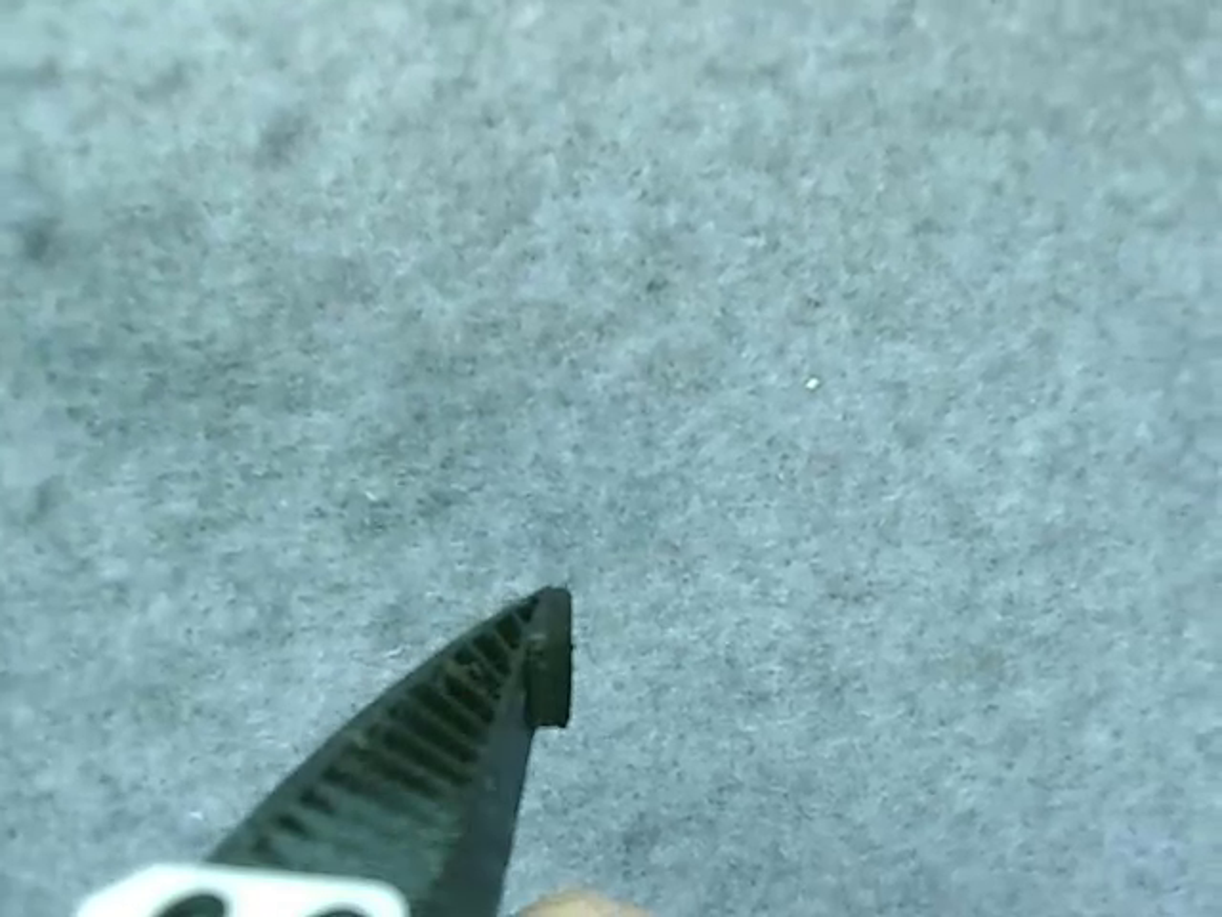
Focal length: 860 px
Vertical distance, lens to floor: 15.8 centimeters.
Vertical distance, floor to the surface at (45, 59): 0.0 centimeters.
